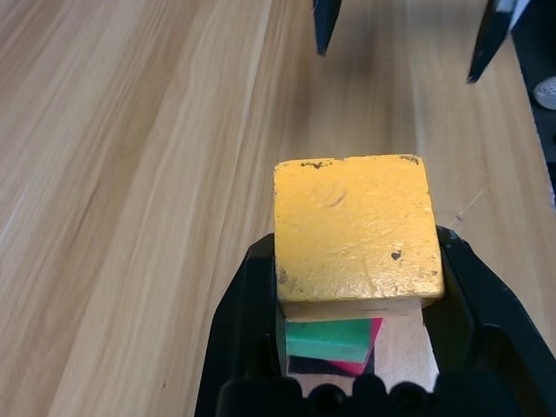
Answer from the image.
What would you say the width of the yellow block at <358, 250> is, in centimeters? 4.3 centimeters
What's the depth of the yellow block at <358, 250> in this frame, in centimeters? 10.2 centimeters
How far back from the lens is the green block at <338, 340>, in centimeters? 15.8 centimeters
